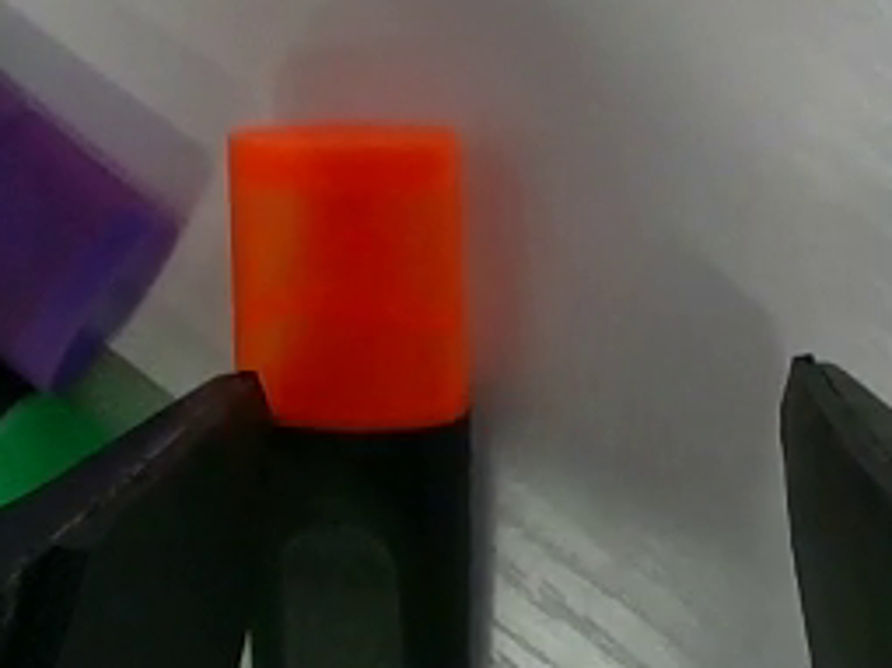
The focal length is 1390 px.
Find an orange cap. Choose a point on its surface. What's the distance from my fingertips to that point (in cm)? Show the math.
Where the fingertips would meet: pixel (524, 392), depth ≈ 14.9 cm
Orange cap: pixel (344, 211), depth ≈ 14.6 cm
Forward = object depth − fingertip depth = 14.6 − 14.9 = -0.3 cm
Right of the fingertips ≈ -1.9 cm
Down from the fingertips ≈ -1.9 cm
Total distance = √(forward² + right² + down²) = √((-0.3)² + (-1.9)² + (-1.9)²) = 2.7 cm
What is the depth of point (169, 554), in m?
0.112
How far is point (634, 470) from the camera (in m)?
0.162
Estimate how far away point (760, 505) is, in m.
0.160
